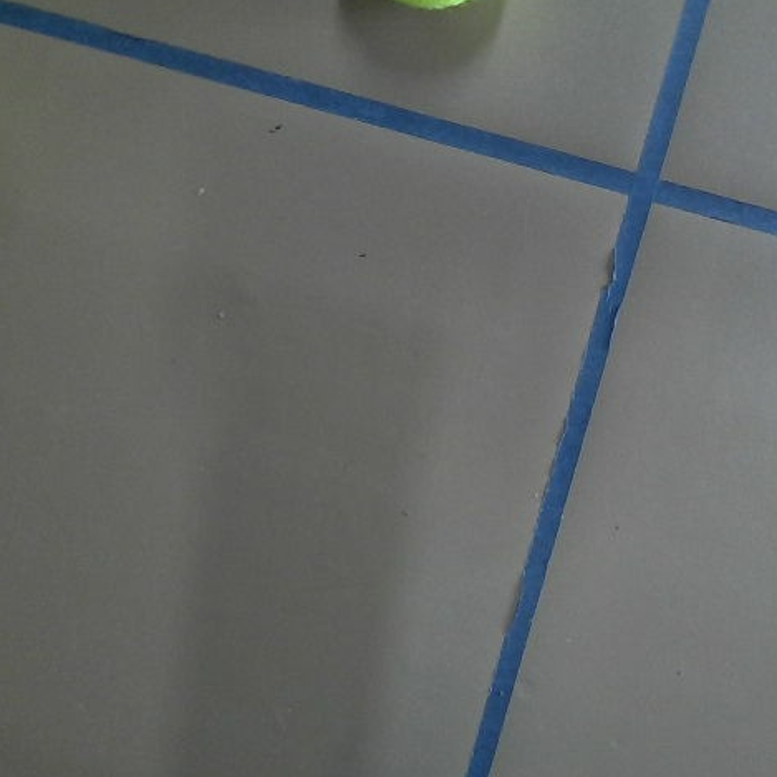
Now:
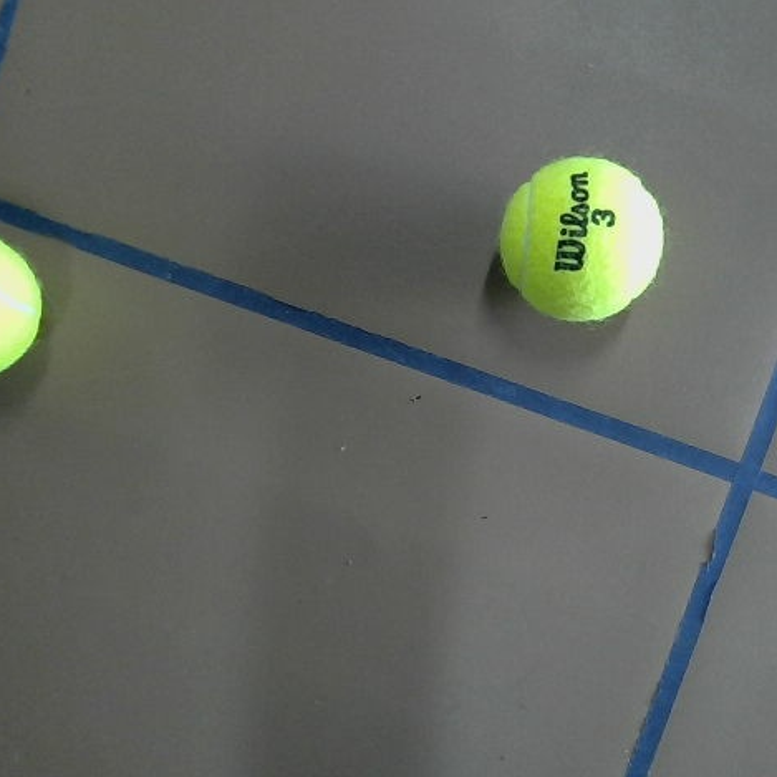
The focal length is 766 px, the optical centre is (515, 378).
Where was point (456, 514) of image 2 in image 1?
[332, 254]
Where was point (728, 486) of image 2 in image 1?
[625, 199]
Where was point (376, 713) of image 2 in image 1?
[267, 475]
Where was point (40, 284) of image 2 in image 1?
out of view
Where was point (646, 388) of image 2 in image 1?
[528, 97]
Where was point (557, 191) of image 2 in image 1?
out of view
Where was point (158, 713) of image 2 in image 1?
[36, 494]
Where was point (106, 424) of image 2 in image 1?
out of view
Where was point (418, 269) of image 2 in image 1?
out of view
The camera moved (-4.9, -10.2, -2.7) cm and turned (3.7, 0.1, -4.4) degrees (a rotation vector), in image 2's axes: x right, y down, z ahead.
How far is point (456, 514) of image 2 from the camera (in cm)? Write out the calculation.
Same point in image 1: (332, 254)
Lens distortion: small
Without the rotation = (332, 254) rotated by (-3.7, -0.1, 4.4) degrees = (340, 291)
Parallax in y = 291 − 514 = -223 px
Pixels from centre = 291 − 378 = -87 px
Depth = (focal length × move down − pixels from centre × move ahead) ÷ parallax = (766 × (-10.2) − (-87) × (-2.7)) ÷ (-223) = (-7813.2 − 234.9) ÷ (-223) = -8048.1 ÷ (-223) = 36.1 cm
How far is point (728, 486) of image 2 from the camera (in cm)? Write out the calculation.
Same point in image 1: (625, 199)
Lens distortion: small
Without the rotation = (625, 199) rotated by (-3.7, -0.1, 4.4) degrees = (634, 259)
Parallax in y = 259 − 486 = -227 px
Pixels from centre = 259 − 378 = -119 px
Depth = (focal length × move down − pixels from centre × move ahead) ÷ parallax = (766 × (-10.2) − (-119) × (-2.7)) ÷ (-227) = (-7813.2 − 321.3) ÷ (-227) = -8134.5 ÷ (-227) = 35.8 cm
